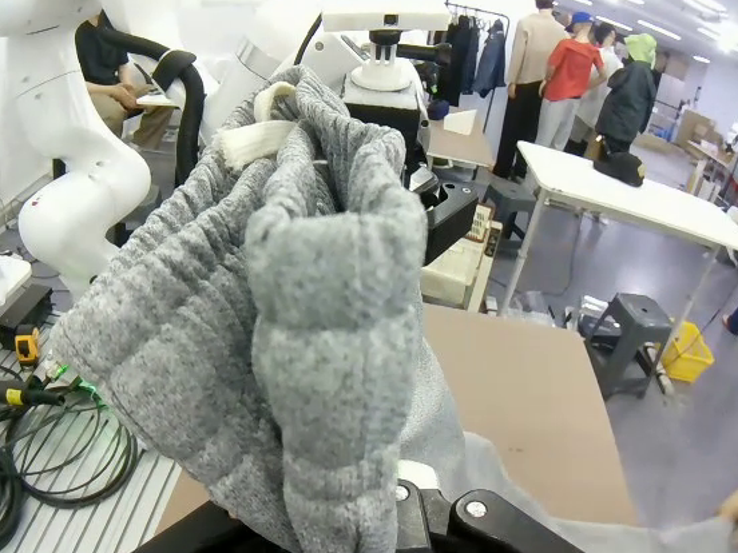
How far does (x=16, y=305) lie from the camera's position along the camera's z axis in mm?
820

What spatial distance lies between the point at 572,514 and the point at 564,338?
15.49 inches

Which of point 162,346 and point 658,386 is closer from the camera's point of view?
point 162,346

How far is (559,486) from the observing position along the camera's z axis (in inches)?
22.31

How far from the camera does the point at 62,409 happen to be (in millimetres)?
690

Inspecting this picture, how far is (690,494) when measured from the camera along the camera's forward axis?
1553 mm

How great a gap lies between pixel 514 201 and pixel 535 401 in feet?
7.52

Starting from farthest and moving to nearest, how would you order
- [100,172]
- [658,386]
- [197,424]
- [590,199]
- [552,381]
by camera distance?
[658,386], [590,199], [552,381], [100,172], [197,424]

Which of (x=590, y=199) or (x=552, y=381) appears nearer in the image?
(x=552, y=381)

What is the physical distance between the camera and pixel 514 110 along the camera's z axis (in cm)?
388.9

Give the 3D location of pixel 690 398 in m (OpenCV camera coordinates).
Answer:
(1.680, 0.613, 2.070)

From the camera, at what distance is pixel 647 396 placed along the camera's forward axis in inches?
81.38

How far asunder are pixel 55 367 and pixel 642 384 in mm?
2295

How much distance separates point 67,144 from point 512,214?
8.973 ft

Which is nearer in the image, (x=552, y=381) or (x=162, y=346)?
(x=162, y=346)

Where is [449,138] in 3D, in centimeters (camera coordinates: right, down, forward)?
(40.7, -69.8, 234.6)

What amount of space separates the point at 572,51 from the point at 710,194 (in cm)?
237.3

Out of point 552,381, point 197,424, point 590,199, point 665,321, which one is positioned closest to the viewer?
point 197,424

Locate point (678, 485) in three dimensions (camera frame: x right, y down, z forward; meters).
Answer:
(1.303, 0.854, 1.593)

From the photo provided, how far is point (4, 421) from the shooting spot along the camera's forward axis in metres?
0.63

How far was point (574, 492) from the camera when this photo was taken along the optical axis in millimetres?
558

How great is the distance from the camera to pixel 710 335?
8.554 ft

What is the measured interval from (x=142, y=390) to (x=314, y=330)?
0.110 ft
